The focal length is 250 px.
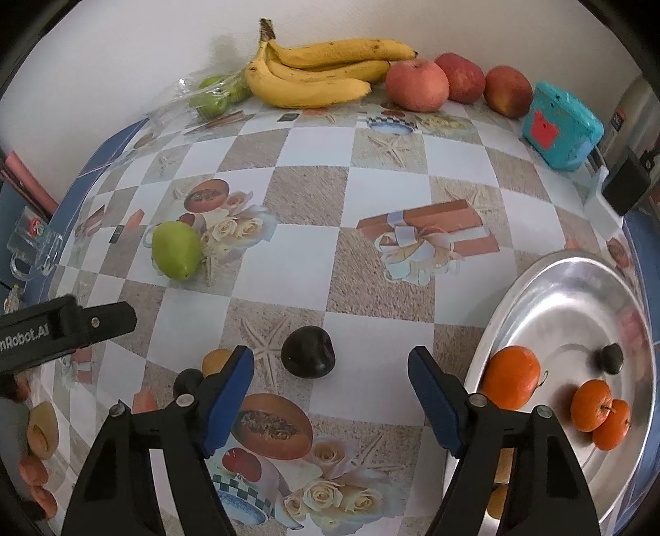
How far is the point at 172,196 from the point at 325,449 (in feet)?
0.87

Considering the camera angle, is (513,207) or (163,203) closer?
(513,207)

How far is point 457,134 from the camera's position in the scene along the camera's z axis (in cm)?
20.3

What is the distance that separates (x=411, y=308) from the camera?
0.479 feet

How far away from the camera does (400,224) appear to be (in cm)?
16.9

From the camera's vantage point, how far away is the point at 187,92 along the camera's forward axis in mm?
308

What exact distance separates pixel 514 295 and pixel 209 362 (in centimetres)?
17.1

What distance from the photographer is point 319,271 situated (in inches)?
6.42

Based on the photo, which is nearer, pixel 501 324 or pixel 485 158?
pixel 501 324

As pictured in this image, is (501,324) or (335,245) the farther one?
(335,245)

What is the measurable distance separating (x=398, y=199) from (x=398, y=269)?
58 millimetres

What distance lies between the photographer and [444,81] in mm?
184

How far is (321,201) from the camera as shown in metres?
0.18

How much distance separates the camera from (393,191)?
0.18 metres

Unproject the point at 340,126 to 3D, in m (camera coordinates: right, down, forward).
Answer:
(0.012, -0.157, 0.219)

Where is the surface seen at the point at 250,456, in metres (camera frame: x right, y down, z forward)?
(-0.047, 0.103, 0.120)

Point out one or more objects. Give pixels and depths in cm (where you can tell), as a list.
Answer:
- teal box (561,130)
- steel plate (536,297): 12.1 cm
- dark plum (309,351): 12.4 cm
- small yellow fruit (216,360): 12.7 cm
- small dark fruit (187,380): 12.6 cm

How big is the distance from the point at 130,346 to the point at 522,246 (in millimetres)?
324
